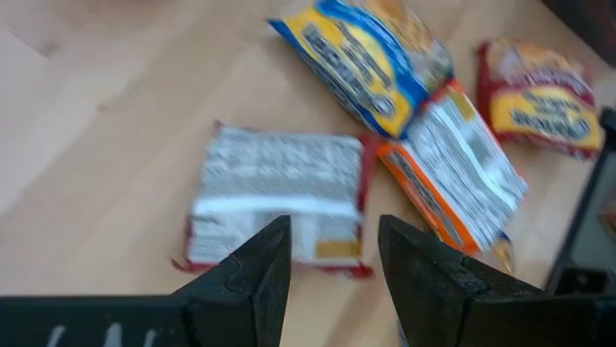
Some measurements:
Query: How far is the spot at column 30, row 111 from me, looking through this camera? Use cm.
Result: 20.8
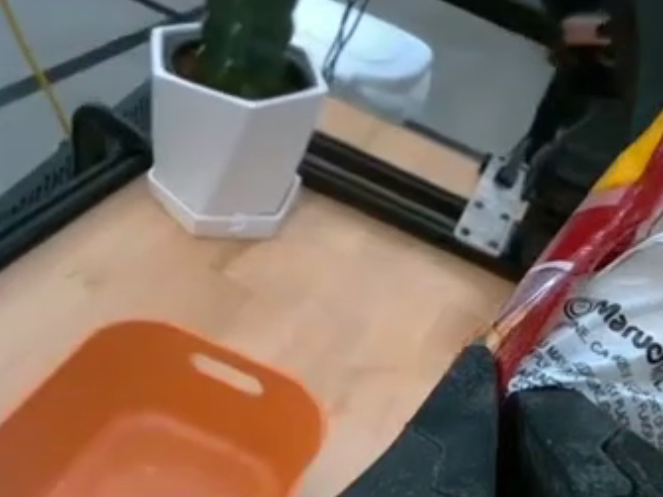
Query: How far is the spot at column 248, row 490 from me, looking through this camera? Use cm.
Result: 40.5
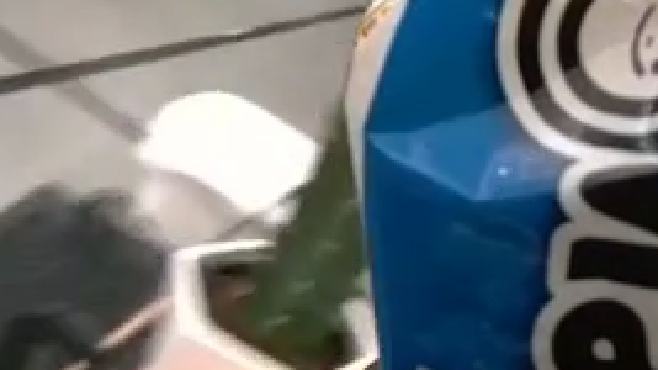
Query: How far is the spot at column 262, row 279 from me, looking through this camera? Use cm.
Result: 50.8
